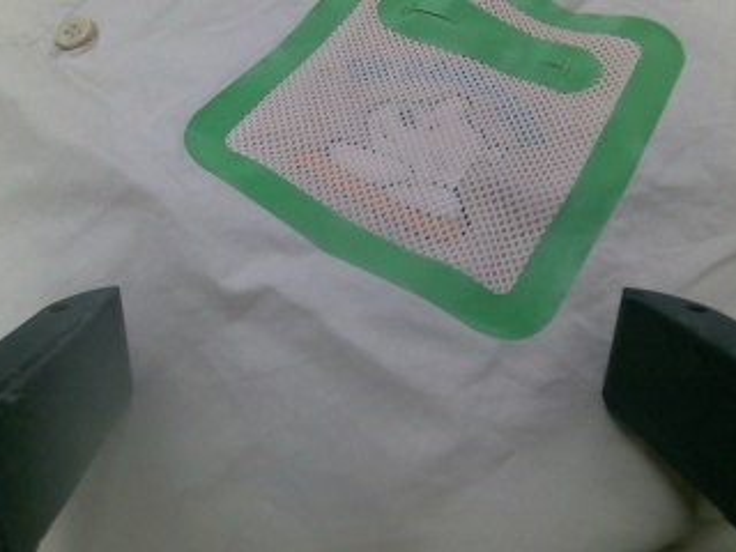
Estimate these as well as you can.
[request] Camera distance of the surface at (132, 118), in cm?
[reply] around 11.4 cm
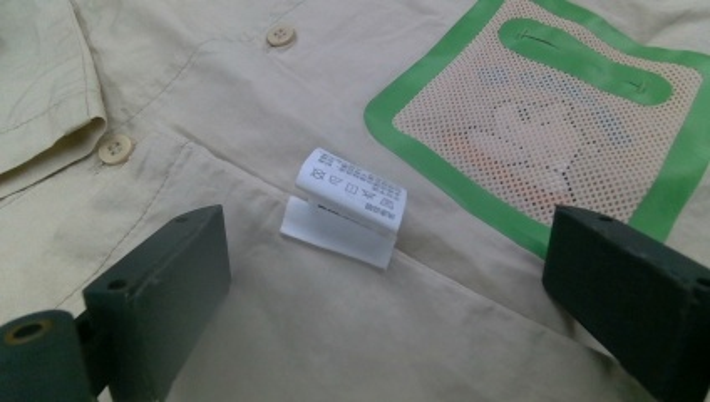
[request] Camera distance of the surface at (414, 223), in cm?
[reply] around 10.0 cm
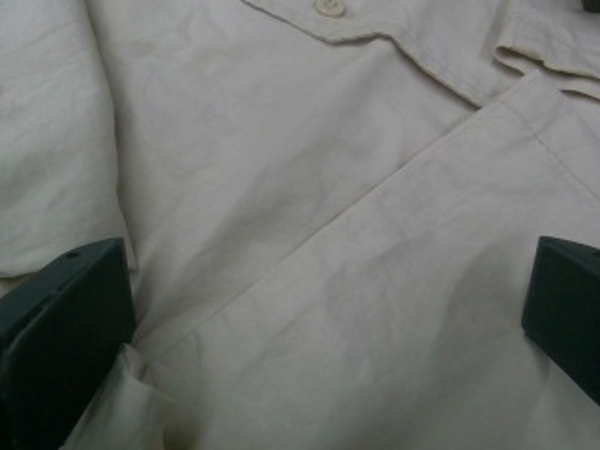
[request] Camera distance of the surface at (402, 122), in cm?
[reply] around 11.9 cm
